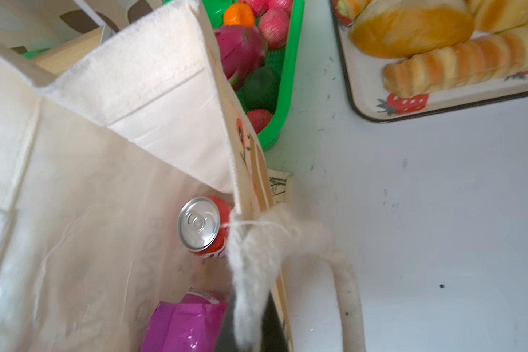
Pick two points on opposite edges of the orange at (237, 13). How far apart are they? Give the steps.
Actual size ≈ 5.3 cm
Opposite edges: (224, 13), (254, 15)
Size in pixels = √((254 - 224)² + (15 - 13)²) = 30 px
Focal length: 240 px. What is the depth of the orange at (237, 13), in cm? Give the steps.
Distance = focal length · actual size / size in pixels = 240 · 5.3 / 30 = 42.4 cm
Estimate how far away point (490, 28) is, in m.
0.313
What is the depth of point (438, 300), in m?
0.262
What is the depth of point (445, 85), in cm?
31.2
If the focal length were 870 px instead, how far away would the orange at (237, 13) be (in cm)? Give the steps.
Distance = focal length · actual size / size in pixels = 870 · 5.3 / 30 = 153.7 cm
